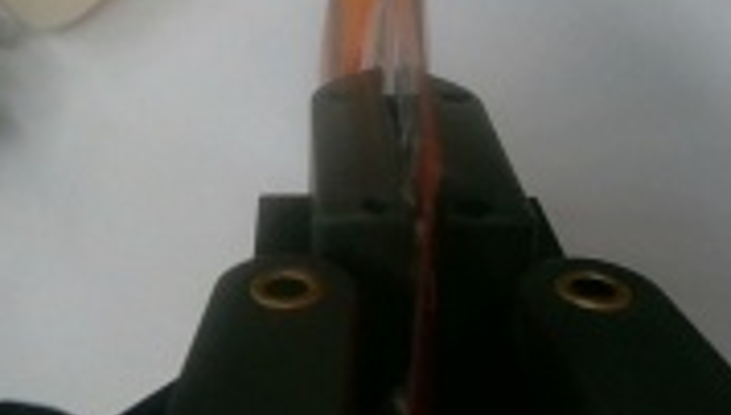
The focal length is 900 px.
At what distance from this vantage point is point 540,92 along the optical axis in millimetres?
319

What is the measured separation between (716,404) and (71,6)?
339 millimetres

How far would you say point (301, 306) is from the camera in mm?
72

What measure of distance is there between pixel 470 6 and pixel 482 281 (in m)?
0.269

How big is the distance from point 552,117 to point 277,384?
26.6cm

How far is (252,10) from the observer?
0.356 m

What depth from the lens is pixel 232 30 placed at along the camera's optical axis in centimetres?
35.5

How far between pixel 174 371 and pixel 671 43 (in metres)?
0.207

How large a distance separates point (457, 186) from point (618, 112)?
238mm

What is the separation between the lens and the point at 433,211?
0.274 ft

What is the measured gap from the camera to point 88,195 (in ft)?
1.128

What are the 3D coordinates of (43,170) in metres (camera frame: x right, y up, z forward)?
(-0.130, 0.015, 0.352)

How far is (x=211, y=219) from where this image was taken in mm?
329

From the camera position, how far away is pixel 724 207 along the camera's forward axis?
294mm

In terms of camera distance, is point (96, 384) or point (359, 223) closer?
point (359, 223)

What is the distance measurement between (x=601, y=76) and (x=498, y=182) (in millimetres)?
241

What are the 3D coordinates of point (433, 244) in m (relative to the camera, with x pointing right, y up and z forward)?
(0.006, -0.003, 0.082)

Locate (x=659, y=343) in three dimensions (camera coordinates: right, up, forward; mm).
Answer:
(21, -10, 68)

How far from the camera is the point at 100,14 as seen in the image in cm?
37.2
